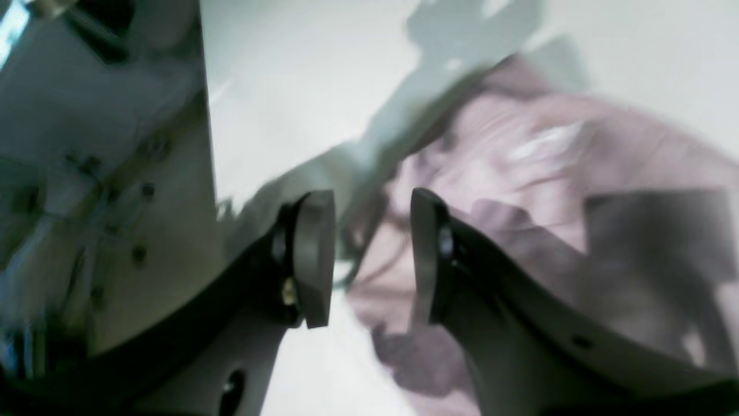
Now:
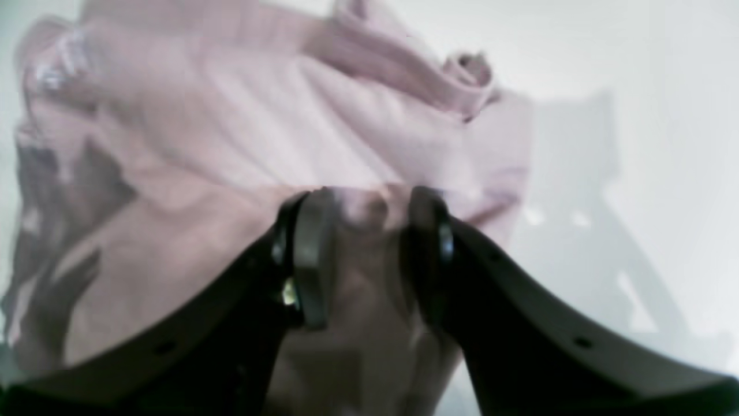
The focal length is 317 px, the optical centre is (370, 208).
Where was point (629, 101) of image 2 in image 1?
out of view
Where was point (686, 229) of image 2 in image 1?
out of view
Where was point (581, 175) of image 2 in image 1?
out of view
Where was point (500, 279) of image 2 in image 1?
on the gripper
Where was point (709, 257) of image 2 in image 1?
out of view
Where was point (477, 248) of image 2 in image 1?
on the gripper
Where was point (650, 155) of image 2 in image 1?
out of view
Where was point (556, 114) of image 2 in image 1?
out of view
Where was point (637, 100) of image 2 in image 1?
out of view
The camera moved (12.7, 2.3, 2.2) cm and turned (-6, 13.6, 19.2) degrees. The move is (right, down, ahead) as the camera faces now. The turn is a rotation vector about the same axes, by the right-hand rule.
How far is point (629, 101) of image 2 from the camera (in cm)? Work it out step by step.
Match in image 1: out of view, so can't triangulate
Estimated depth ≈ 12.1 cm
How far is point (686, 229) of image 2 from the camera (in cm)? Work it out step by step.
Match in image 1: out of view, so can't triangulate
Estimated depth ≈ 10.9 cm
